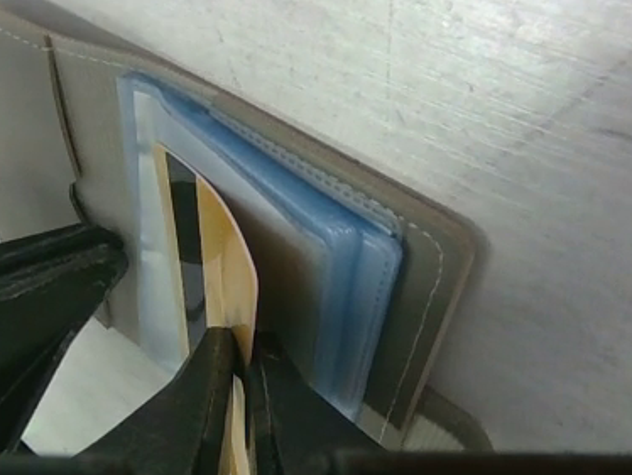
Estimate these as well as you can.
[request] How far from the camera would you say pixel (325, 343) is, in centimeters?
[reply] 13.3 cm.
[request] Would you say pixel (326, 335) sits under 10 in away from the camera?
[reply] Yes.
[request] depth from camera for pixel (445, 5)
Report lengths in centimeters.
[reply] 9.2 cm.
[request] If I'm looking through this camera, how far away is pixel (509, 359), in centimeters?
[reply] 11.7 cm.
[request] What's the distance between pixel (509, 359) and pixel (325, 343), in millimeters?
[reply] 35 mm.
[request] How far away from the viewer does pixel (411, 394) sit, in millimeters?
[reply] 131 mm.
